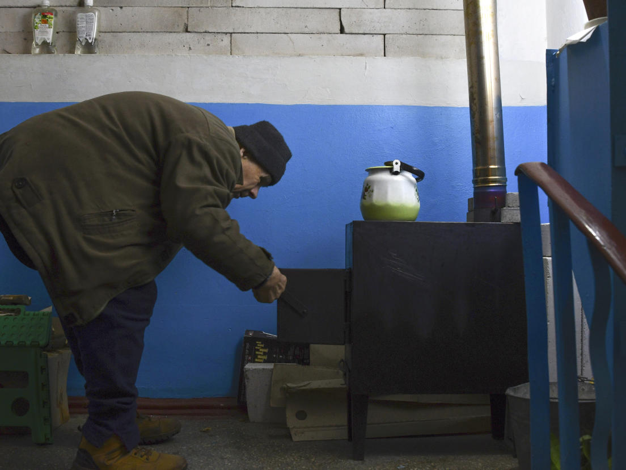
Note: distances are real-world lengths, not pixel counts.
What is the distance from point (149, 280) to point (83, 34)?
1.41 meters

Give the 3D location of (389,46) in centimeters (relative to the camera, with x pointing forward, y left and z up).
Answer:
(257, -34, 84)

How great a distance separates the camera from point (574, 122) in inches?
62.8

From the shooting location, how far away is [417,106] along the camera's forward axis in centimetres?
251

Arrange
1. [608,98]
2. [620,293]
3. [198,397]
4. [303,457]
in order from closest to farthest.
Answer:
[620,293], [608,98], [303,457], [198,397]

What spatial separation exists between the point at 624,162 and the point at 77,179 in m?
1.27

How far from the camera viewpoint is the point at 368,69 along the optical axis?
2.52 m

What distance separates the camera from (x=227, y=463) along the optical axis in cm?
186

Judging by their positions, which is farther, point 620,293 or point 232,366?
point 232,366

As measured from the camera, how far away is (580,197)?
1.00 m

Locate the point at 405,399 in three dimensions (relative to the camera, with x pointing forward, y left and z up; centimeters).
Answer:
(204, -33, -58)

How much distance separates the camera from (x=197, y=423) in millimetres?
2287

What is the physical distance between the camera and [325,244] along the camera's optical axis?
8.09 ft

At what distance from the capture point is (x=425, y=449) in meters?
2.03

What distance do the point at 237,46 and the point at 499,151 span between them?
1.21 m

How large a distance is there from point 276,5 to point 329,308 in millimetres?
1451

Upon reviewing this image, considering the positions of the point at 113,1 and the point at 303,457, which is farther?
the point at 113,1

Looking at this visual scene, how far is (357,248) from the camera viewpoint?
189 centimetres

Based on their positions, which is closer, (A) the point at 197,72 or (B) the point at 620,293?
(B) the point at 620,293

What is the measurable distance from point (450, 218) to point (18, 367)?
1.77m

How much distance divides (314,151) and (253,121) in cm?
29

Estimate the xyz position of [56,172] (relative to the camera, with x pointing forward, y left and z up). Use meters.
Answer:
(1.51, 0.67, 0.16)

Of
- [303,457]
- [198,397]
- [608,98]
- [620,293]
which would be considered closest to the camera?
[620,293]
